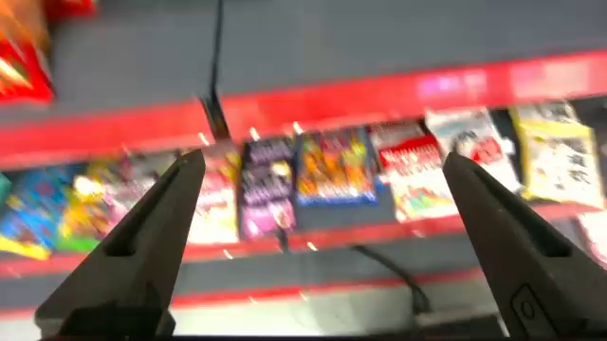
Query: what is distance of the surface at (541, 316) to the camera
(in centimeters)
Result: 7.7 cm.
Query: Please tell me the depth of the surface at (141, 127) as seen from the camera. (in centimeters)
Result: Estimated at 28.9 cm.
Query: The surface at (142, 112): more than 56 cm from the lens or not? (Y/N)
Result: N.
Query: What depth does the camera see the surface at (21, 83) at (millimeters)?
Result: About 290 mm.
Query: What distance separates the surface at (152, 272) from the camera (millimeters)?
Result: 78 mm from the camera.
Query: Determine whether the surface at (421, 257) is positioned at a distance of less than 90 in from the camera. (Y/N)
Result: Y.
